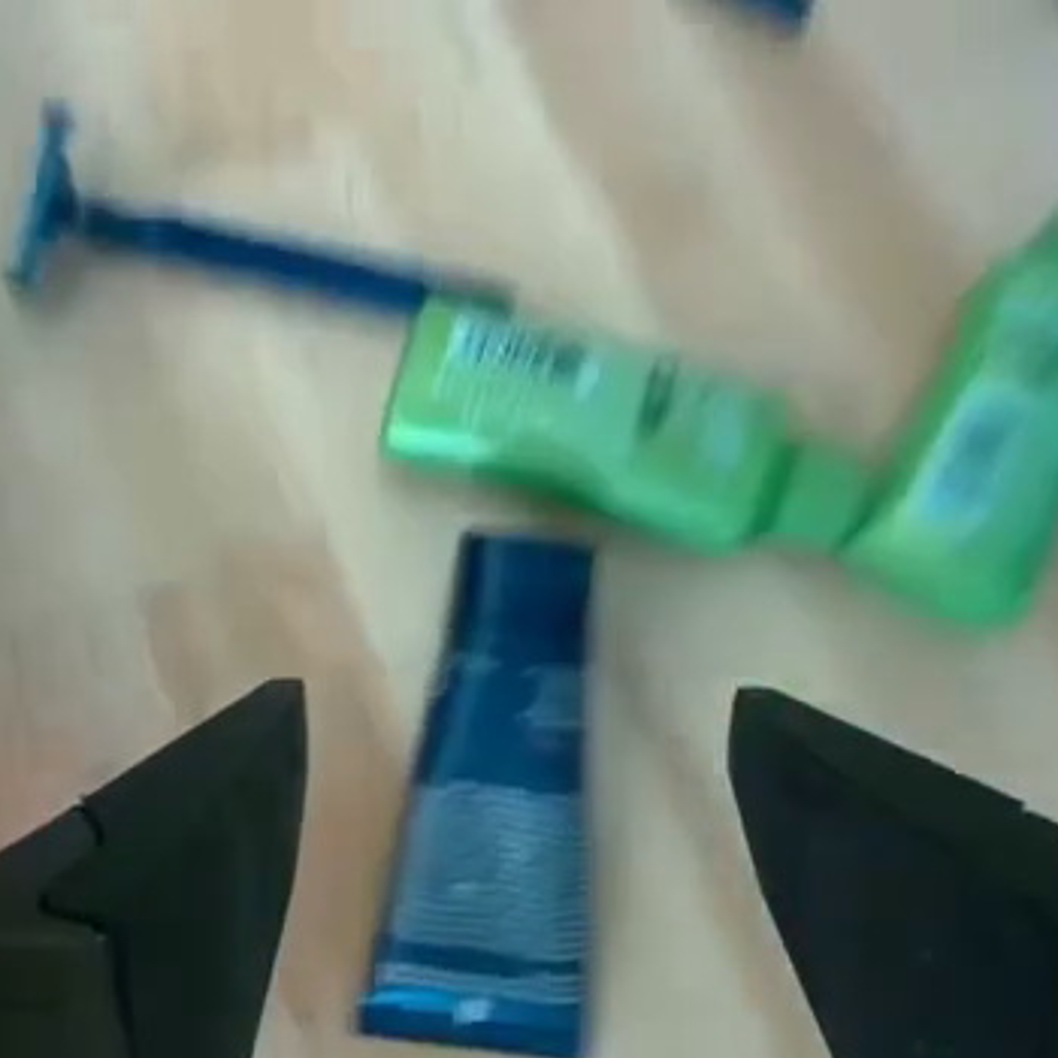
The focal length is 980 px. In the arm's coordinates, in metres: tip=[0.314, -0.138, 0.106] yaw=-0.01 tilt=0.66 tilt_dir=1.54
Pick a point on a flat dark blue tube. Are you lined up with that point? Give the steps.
Flat dark blue tube: at (488, 793)
Where the gripper would land if lowered vertically: (480, 782)
Gap right in the picture ≈ 0.002 m
Gap up in the picture ≈ -0.002 m
Picture right, in the arm's axes = (cos(yaw), sin(yaw)) = (cos(-0.01), sin(-0.01)) = (1.000, -0.010)
Picture up, in the arm's axes = (-sin(yaw), cos(yaw)) = (0.010, 1.000)
Move = gap right × picture right + gap up × picture up = 0.002 × (1.000, -0.010) + (-0.002) × (0.010, 1.000) = (0.002, -0.002) m
Goal = tip + move = (0.314, -0.138) + (0.002, -0.002) = (0.316, -0.140) m
Distance to move = √(0.002² + (-0.002)²) = 0.003 m
Lined up (within 0.02 m)? 0.003 < 0.02, so yes
